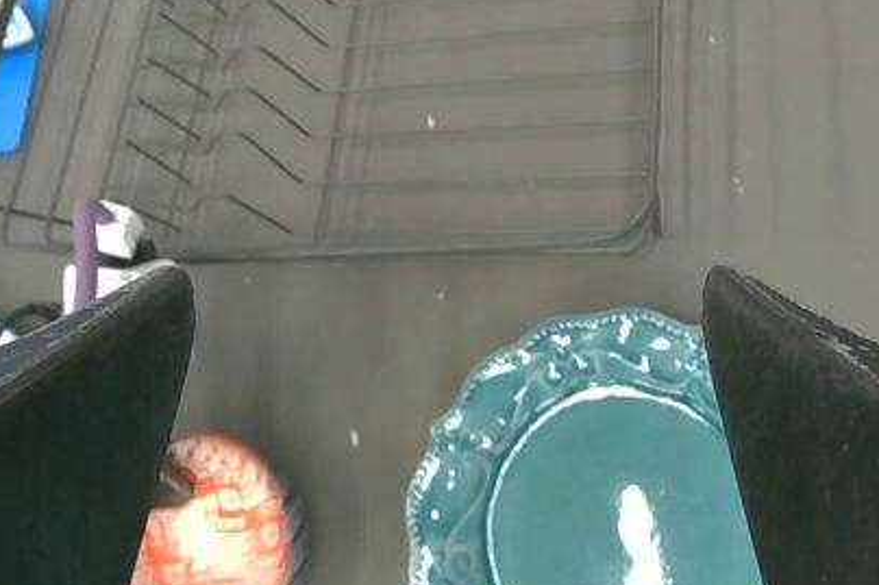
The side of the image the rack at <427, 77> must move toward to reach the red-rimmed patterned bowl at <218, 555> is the left.
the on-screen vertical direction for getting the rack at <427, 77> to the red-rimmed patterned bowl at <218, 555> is down
